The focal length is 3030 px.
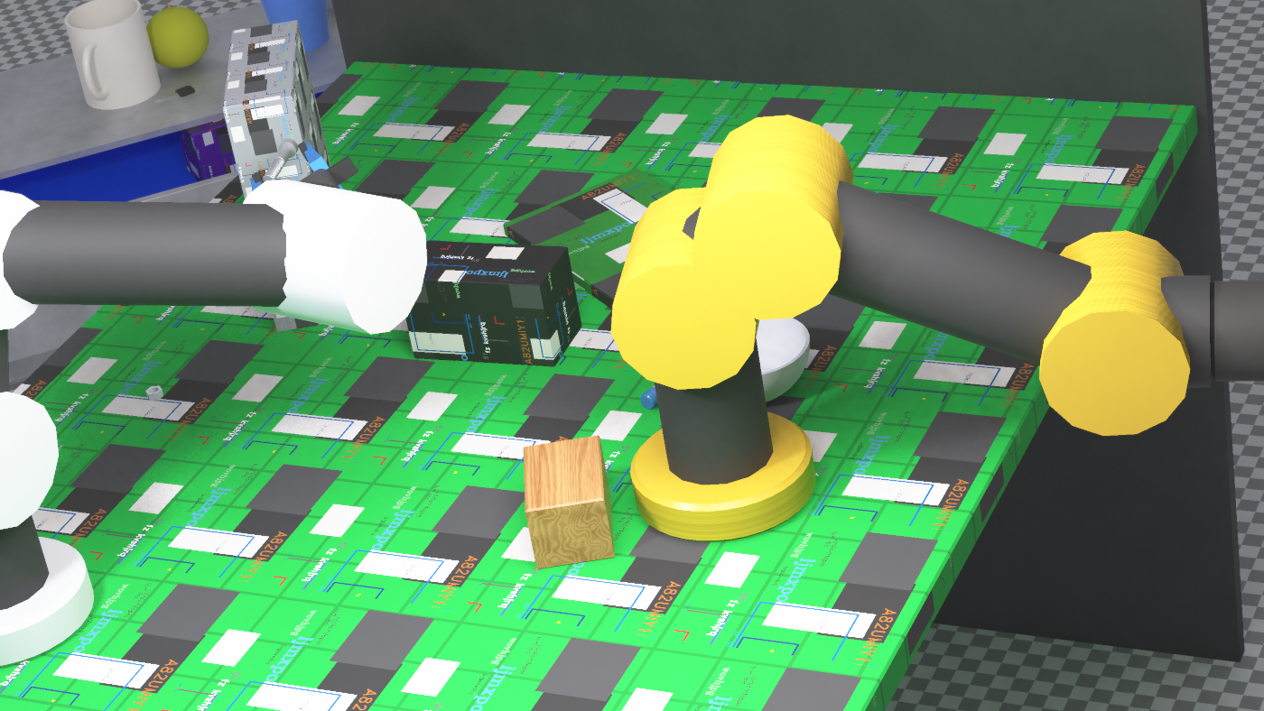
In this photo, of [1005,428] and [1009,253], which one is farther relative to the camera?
[1005,428]

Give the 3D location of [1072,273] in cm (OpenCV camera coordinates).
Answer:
(32.2, -6.0, 221.7)

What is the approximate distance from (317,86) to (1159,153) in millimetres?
1220

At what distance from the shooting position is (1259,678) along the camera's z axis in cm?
309.7

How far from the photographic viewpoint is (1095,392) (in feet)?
7.257

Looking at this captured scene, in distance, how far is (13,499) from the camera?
89.18 inches

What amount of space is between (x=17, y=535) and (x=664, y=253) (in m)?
0.540

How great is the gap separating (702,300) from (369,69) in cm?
102.6

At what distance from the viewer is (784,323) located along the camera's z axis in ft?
8.206

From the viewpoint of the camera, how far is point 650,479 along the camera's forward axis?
2335mm

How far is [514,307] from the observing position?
255.2 centimetres

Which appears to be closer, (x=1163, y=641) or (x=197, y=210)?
(x=197, y=210)

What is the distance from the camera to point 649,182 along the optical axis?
9.217 ft

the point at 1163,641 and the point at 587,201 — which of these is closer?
the point at 587,201

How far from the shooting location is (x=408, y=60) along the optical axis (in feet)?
10.306

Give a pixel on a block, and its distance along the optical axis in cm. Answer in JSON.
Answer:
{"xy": [568, 503], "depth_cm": 228.7}

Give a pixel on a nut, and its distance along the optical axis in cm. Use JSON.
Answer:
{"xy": [154, 392], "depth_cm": 262.2}

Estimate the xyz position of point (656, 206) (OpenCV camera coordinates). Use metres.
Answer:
(0.019, -0.113, 2.296)

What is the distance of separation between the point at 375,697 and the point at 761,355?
19.44 inches
